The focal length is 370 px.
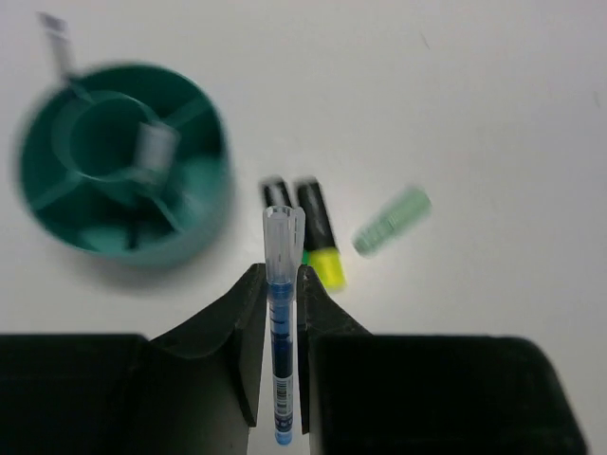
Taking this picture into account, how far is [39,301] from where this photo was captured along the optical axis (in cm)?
32.5

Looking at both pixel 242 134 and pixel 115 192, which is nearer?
pixel 115 192

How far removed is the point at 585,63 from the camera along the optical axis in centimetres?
42.7

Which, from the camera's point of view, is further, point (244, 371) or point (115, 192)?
point (115, 192)

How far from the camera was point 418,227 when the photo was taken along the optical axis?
0.365 meters

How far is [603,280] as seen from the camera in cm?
36.5

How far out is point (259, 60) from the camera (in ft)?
1.309

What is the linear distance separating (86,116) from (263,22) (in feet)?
0.810

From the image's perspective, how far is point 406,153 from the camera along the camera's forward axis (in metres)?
0.384

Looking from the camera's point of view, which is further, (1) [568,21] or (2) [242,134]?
(1) [568,21]

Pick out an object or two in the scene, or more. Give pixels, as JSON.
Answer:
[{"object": "teal holder", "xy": [193, 214]}, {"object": "blue pen", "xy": [281, 332]}]

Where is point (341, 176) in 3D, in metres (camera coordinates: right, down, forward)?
(0.046, -0.054, 0.373)

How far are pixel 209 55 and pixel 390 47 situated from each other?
7.88 inches

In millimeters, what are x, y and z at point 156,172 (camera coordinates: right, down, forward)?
(-92, -39, 242)

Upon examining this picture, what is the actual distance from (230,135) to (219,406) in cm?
34.1

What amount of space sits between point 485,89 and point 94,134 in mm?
392

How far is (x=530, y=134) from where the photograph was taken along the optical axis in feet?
1.311

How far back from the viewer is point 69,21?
0.395 meters
